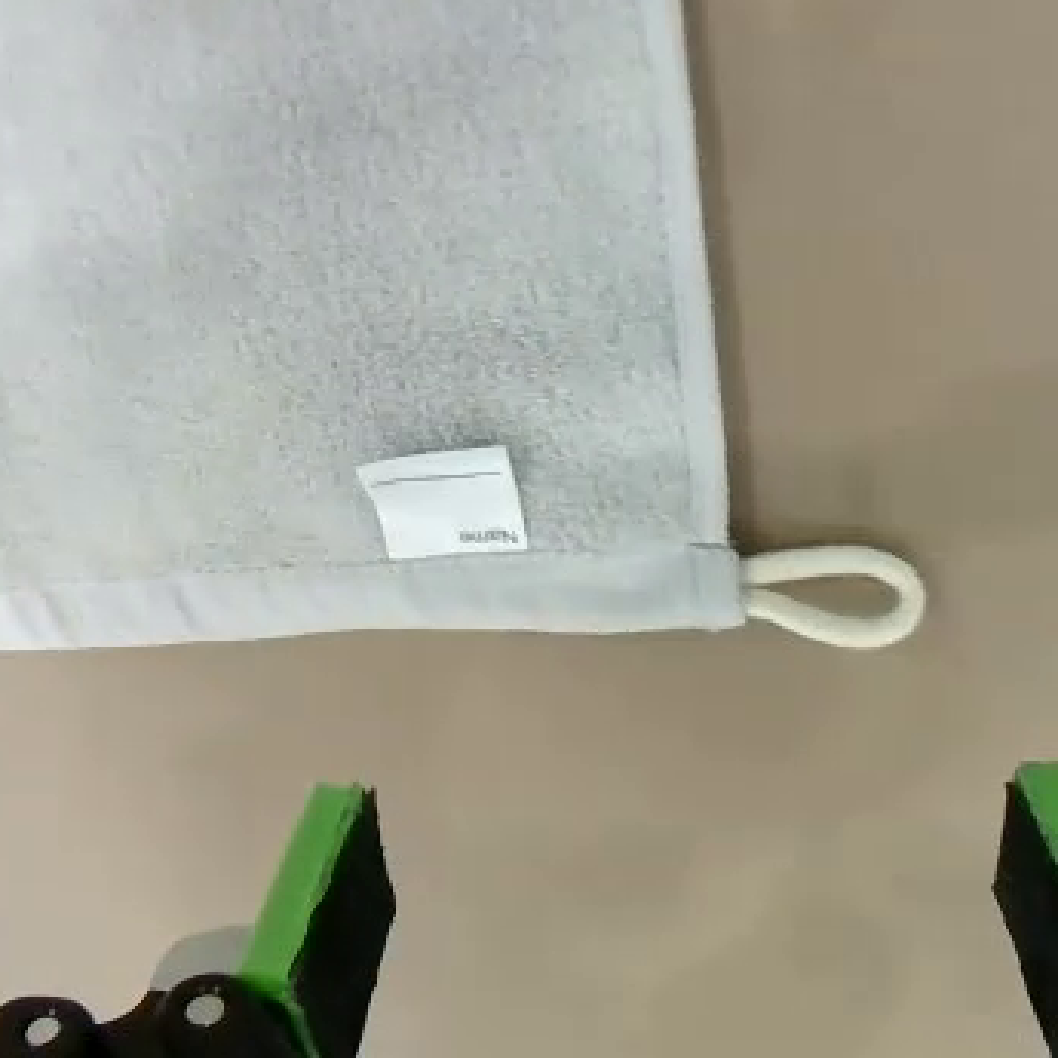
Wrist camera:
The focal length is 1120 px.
<question>Given that the white towel at pixel x=210, y=145 won't move, must the small label go left or right to reach it?</question>
<answer>left</answer>
<question>In the photo, compared with the white towel at pixel x=210, y=145, is the small label down or up?</question>
<answer>down</answer>
<question>Would a 4cm gap between the fingers be wide enough for the small label? Reply YES or NO.</question>
<answer>YES.</answer>
